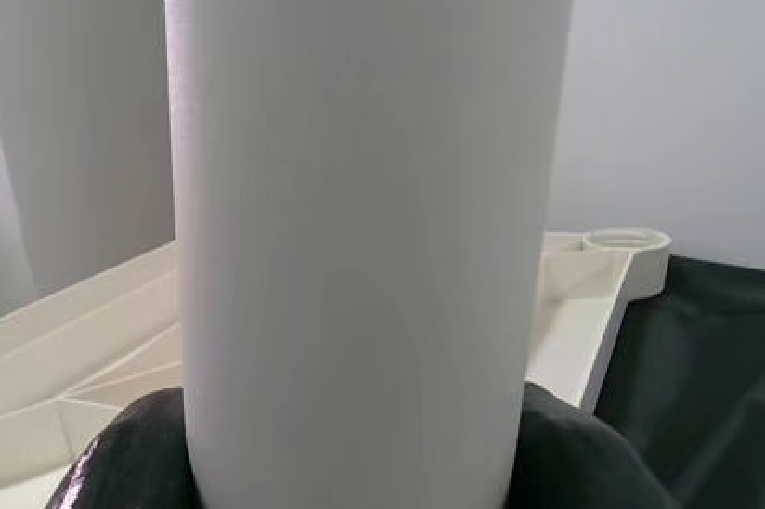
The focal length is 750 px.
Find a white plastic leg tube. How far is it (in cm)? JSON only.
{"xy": [368, 60], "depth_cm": 5.7}
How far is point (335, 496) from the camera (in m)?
0.065
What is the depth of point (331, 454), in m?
0.064
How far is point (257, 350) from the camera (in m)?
0.064
